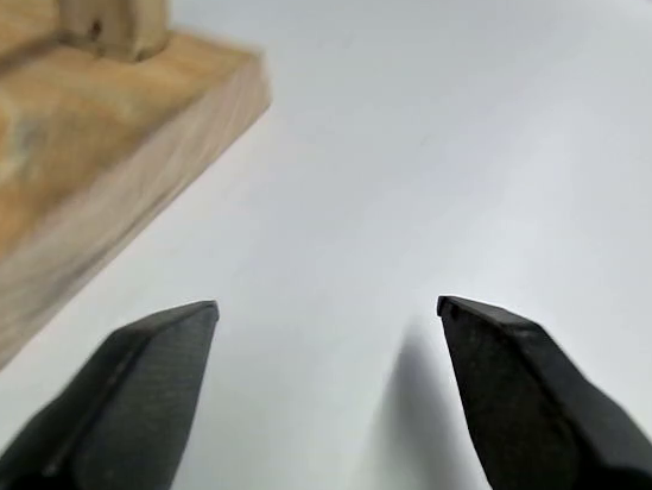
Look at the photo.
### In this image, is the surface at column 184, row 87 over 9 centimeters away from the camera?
yes

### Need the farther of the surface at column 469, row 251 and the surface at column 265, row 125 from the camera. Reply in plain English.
Out of the surface at column 469, row 251 and the surface at column 265, row 125, the one further from the camera is the surface at column 265, row 125.

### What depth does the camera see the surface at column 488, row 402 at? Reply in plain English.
The estimated depth of the surface at column 488, row 402 from the camera is 7.2 centimeters.

